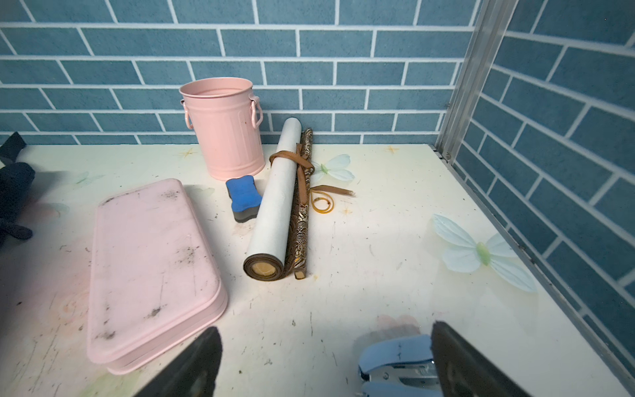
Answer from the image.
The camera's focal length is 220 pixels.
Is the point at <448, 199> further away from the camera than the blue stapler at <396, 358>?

Yes.

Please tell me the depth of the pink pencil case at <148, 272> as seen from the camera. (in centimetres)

19.2 centimetres.

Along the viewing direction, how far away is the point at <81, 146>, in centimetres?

43.3 centimetres.

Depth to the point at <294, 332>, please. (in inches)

7.4 inches.

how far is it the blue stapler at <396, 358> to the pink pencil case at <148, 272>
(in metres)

0.210 metres.

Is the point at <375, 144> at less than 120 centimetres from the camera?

Yes.

